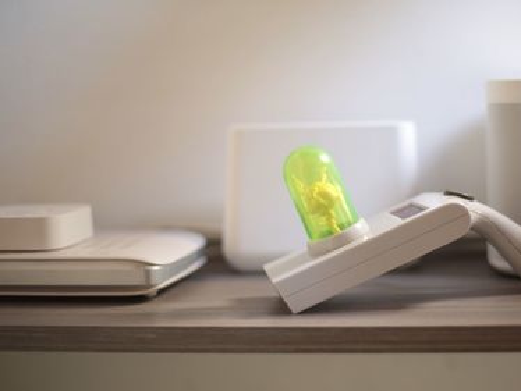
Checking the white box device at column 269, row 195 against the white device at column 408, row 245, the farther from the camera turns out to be the white box device.
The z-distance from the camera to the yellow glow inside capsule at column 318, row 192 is 1007 millimetres.
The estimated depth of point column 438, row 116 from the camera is 1141 millimetres.
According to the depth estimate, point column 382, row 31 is 1140 millimetres from the camera.
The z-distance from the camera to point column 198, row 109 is 1161 millimetres.
